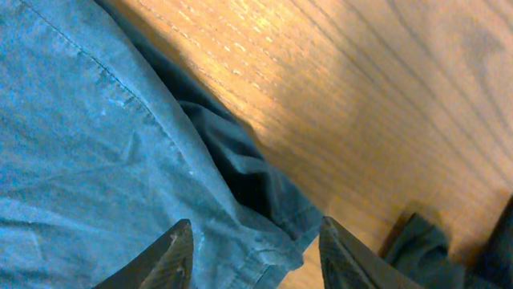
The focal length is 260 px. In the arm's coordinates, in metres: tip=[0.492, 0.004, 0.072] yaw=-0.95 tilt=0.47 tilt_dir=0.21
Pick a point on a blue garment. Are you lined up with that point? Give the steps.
Blue garment: pixel (131, 157)
Going straight down, the gripper lands at: (235, 204)
Gap right in the picture ~ -0.061 m
Gap up in the picture ~ 0.026 m
Picture right, in the arm's axes = (cos(yaw), sin(yaw)) = (cos(-0.95), sin(-0.95)) = (0.582, -0.813)
Picture up, in the arm's axes = (-sin(yaw), cos(yaw)) = (0.813, 0.582)
Move = gap right * picture right + gap up * picture up = -0.061 * (0.582, -0.813) + 0.026 * (0.813, 0.582) = (-0.014, 0.065) m
Goal = tip + move = (0.492, 0.004) + (-0.014, 0.065) = (0.478, 0.069) m
Length of the move = sqrt((-0.014)**2 + 0.065**2) = 0.066 m
Lined up (within 0.02 m)? 0.066 >= 0.02, so no
